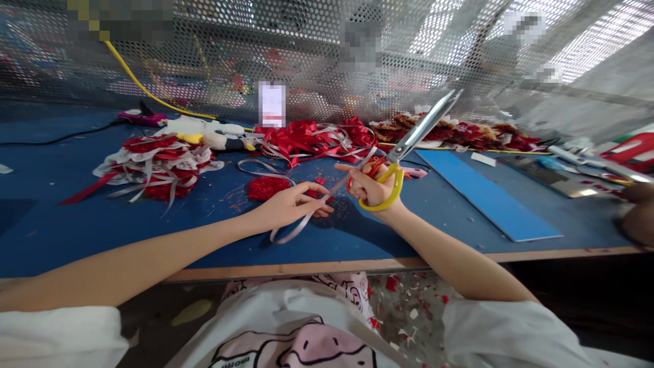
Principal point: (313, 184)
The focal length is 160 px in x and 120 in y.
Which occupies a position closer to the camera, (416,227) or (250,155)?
(416,227)

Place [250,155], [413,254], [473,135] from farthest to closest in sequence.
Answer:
[473,135], [250,155], [413,254]

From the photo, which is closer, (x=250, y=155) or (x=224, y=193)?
(x=224, y=193)

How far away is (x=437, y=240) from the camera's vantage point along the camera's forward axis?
0.803 feet

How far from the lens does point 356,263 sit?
0.844 feet

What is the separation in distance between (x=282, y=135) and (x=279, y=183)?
0.564ft

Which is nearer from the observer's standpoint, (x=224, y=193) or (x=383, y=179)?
(x=383, y=179)

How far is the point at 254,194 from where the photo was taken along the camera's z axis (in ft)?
1.03

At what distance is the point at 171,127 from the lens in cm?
43.3

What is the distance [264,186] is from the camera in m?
0.33

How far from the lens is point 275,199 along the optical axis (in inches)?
9.93

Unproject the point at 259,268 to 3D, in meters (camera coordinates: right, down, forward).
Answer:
(-0.079, 0.162, 0.235)

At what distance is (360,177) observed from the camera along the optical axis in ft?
0.88

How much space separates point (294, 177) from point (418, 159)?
410 millimetres

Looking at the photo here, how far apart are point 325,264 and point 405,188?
12.41 inches

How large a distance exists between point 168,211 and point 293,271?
247 millimetres

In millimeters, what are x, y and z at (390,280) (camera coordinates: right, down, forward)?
(477, 793, 1003)

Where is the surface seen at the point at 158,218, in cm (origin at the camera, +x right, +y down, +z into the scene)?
(-25.7, 7.6, 26.6)

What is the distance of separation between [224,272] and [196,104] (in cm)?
64.5

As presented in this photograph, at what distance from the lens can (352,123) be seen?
51.8cm

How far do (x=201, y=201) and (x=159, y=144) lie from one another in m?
0.17

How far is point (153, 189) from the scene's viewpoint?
11.50 inches

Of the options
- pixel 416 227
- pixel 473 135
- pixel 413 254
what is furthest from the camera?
pixel 473 135
